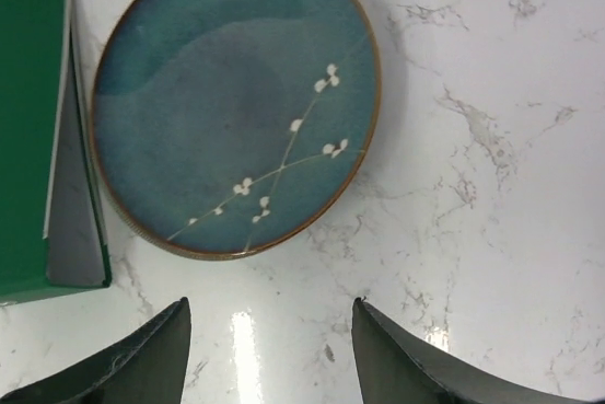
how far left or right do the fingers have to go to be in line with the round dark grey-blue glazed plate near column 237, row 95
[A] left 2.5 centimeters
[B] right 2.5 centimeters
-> A
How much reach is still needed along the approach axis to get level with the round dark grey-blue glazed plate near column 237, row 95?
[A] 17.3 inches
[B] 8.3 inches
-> B
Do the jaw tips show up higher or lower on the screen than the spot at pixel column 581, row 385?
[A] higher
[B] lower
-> A
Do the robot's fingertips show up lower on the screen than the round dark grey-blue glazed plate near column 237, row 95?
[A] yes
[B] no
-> A
